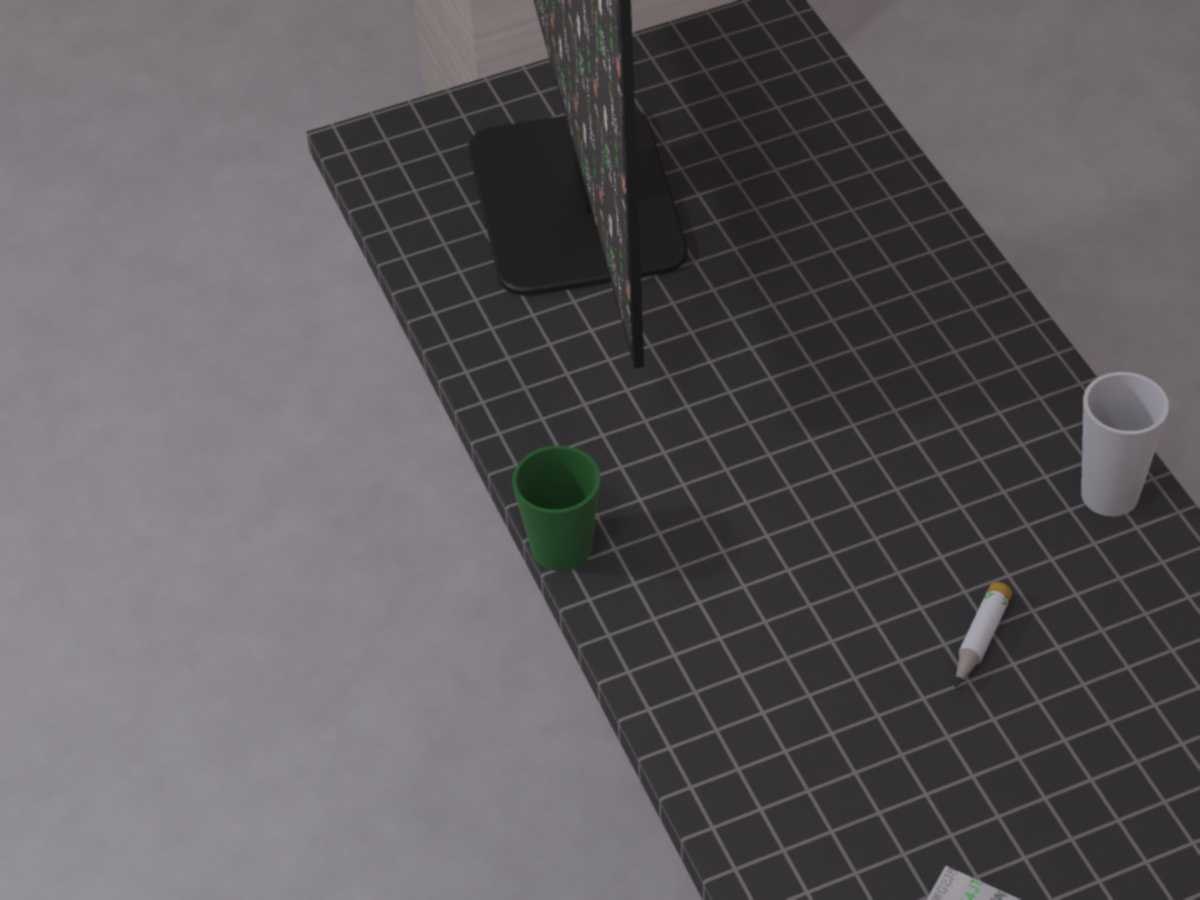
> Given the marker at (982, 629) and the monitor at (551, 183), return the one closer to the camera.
the marker
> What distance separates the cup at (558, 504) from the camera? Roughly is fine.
7 feet
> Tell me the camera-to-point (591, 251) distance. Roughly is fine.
7 feet
